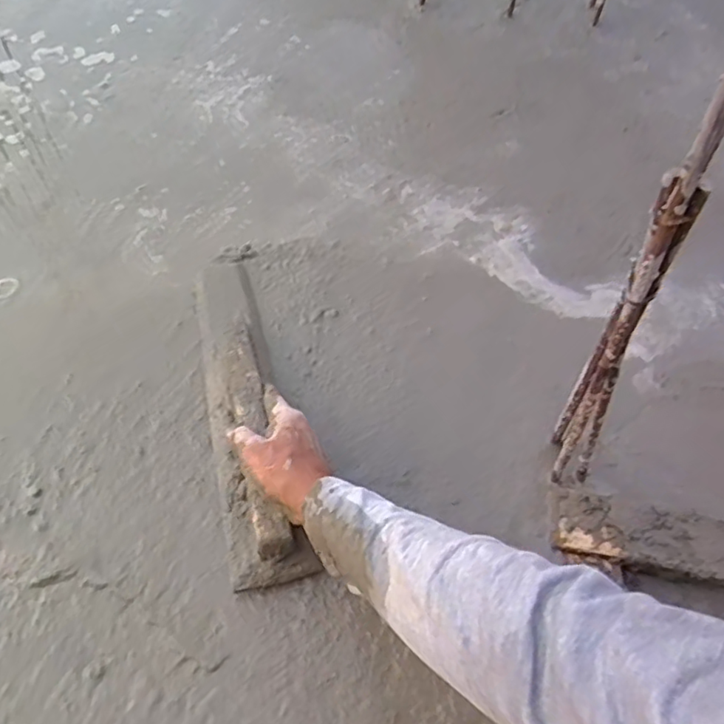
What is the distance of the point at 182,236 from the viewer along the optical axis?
0.783m

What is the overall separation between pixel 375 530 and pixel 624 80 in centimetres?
102.0

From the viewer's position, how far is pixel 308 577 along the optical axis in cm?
53.0

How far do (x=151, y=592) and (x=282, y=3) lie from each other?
112.4cm

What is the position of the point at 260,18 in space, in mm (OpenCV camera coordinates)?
(-194, -656, 1129)

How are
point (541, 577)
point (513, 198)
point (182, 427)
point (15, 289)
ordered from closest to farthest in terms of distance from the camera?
point (541, 577)
point (182, 427)
point (15, 289)
point (513, 198)

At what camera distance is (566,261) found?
0.772 metres

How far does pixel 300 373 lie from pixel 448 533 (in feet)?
1.060

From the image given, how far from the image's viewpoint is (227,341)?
0.637 metres

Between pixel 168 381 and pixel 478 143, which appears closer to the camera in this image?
pixel 168 381

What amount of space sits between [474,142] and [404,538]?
0.694 metres

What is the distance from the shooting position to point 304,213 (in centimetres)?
81.3

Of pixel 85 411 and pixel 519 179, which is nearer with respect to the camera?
pixel 85 411

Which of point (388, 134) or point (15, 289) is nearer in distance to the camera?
point (15, 289)

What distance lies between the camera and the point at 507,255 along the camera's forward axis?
781mm

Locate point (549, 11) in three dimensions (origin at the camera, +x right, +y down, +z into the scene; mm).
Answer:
(371, -694, 1169)

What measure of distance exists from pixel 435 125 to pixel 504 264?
0.320 metres

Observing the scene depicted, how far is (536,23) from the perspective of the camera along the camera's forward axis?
1.151 metres

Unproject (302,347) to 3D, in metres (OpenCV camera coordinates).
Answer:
(-0.069, -0.017, 0.683)

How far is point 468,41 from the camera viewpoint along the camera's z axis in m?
1.101

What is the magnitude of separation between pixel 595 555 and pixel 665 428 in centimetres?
19.0

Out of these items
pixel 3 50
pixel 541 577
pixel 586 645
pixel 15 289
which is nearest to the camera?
pixel 586 645

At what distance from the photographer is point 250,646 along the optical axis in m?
0.505
